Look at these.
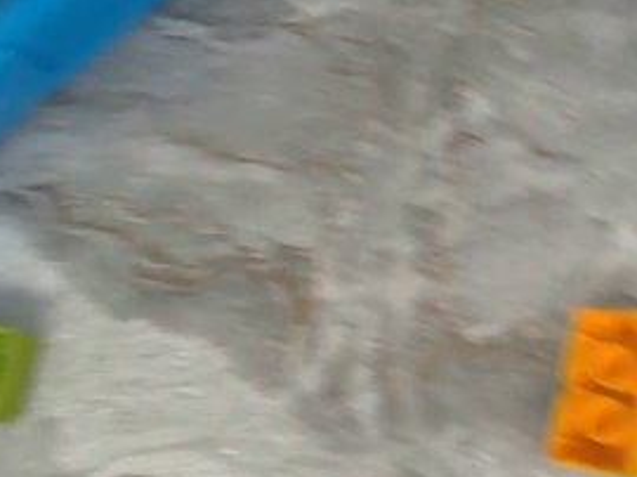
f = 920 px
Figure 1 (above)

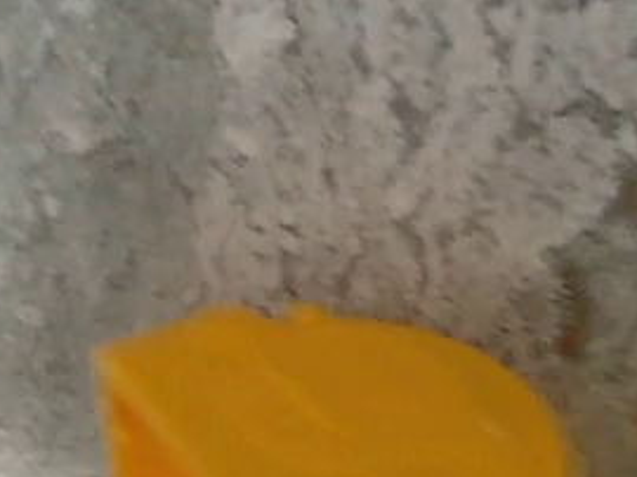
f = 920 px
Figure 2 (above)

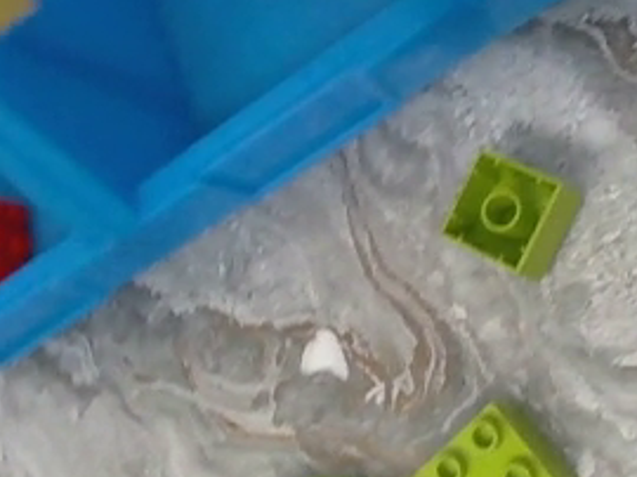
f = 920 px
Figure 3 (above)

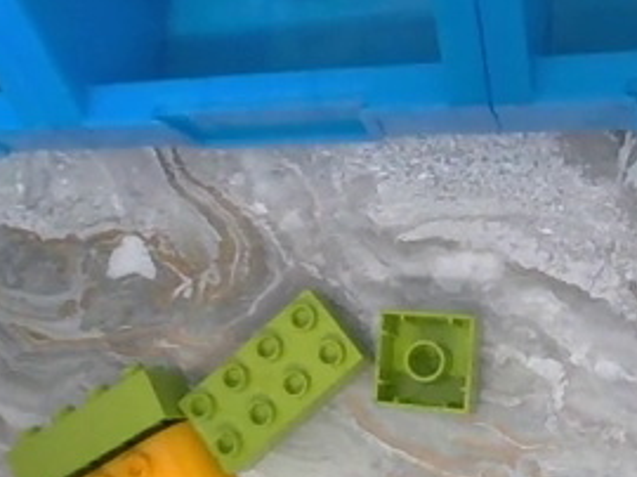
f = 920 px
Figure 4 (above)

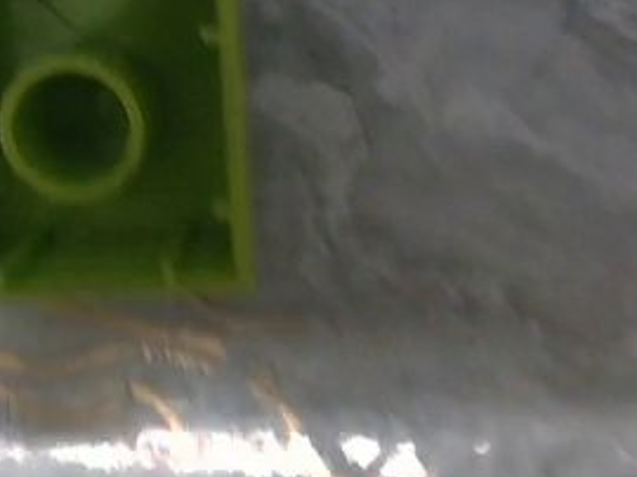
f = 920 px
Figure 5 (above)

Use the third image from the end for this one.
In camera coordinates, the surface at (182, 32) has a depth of 418 mm.
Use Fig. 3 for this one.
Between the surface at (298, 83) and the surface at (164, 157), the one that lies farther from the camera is the surface at (164, 157).
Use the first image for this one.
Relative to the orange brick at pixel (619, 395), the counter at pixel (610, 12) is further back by 56 mm.
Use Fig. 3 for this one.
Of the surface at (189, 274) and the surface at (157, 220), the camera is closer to the surface at (157, 220).
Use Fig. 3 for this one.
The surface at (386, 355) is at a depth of 334 mm.
